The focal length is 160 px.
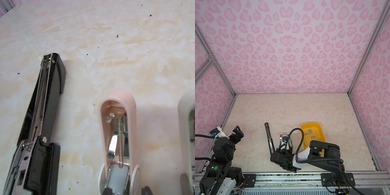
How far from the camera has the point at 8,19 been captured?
53.5 cm

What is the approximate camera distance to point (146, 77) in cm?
19.8

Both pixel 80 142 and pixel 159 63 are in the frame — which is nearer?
pixel 80 142

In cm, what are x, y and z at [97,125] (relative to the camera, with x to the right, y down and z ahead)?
(0.1, 3.0, 17.6)

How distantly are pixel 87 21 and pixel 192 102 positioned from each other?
0.339 metres

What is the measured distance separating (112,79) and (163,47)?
0.304 feet

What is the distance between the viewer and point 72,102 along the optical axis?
0.214 m

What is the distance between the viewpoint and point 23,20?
1.619 ft

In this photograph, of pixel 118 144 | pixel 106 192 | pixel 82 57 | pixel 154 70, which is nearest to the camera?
pixel 106 192

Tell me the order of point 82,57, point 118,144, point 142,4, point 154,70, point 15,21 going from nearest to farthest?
point 118,144
point 154,70
point 82,57
point 142,4
point 15,21

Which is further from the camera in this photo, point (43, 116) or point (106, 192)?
point (43, 116)

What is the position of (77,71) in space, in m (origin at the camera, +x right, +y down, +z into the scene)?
(-0.029, -0.038, 0.256)

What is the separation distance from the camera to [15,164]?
146mm

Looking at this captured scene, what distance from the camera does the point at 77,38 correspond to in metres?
0.329

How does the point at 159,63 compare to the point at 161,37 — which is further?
the point at 161,37

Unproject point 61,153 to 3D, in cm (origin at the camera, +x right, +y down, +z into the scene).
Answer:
(-3.6, 5.6, 17.0)

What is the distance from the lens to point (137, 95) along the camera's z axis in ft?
0.601

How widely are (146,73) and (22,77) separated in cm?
21.0

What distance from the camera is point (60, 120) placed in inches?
7.92

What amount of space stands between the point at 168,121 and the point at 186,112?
0.250 feet

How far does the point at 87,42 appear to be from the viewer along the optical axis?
0.306 metres

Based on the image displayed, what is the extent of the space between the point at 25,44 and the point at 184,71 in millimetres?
335

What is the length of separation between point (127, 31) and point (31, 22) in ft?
0.978
